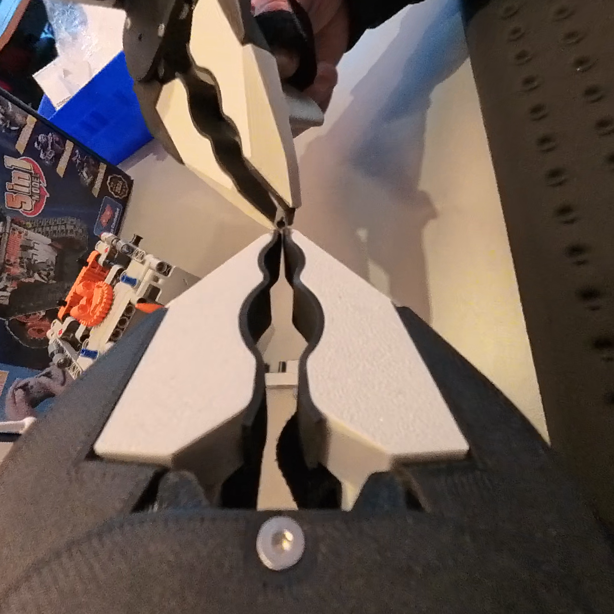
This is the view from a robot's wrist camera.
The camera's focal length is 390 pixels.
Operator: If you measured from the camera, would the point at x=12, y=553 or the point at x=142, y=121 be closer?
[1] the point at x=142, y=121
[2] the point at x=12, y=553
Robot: [2]
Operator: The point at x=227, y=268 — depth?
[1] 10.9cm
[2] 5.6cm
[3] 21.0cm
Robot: [1]
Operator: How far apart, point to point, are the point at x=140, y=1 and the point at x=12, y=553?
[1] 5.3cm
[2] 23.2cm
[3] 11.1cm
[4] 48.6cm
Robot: [2]
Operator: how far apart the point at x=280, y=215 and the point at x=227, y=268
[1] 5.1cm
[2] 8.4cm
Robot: [1]
